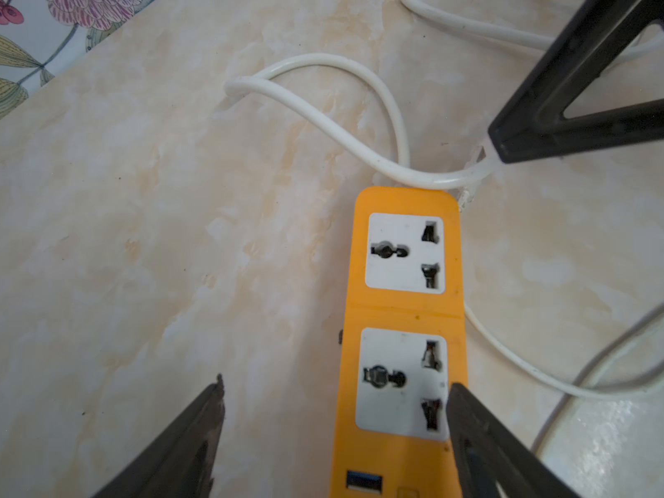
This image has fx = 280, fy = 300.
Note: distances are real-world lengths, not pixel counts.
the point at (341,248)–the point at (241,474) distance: 11.1 cm
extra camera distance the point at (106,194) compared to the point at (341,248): 3.3 cm
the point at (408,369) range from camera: 10.6 cm
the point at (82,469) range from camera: 13.7 cm
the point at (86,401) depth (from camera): 14.8 cm
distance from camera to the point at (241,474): 12.9 cm
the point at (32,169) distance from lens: 20.8 cm
